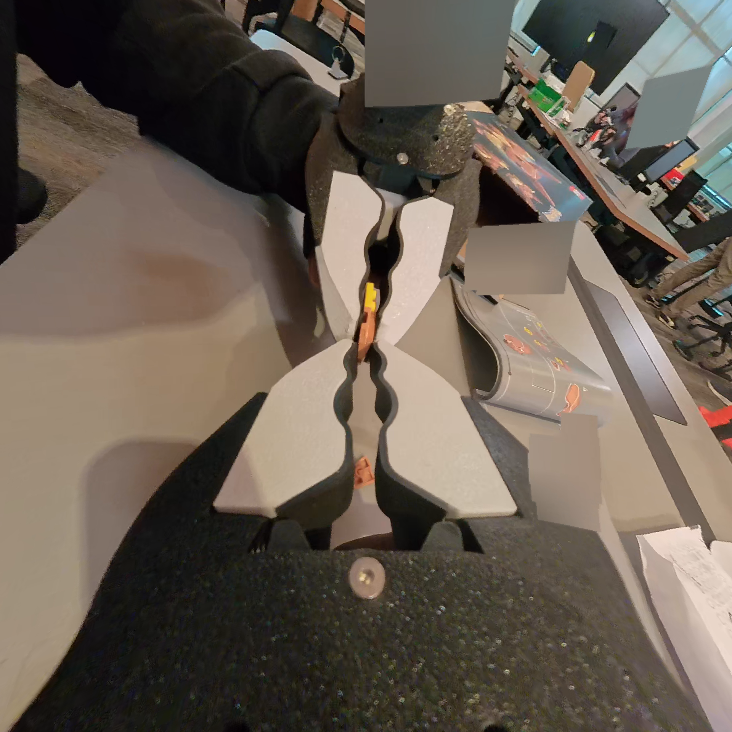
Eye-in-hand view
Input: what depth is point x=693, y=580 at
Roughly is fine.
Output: About 0.23 m.
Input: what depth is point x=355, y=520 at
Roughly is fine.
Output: About 0.18 m.
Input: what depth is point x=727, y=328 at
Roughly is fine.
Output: About 3.35 m.
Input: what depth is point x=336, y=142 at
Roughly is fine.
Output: About 0.16 m.
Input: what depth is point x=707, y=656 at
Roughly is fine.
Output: About 0.20 m.
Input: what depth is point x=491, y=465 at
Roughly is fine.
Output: About 0.07 m.
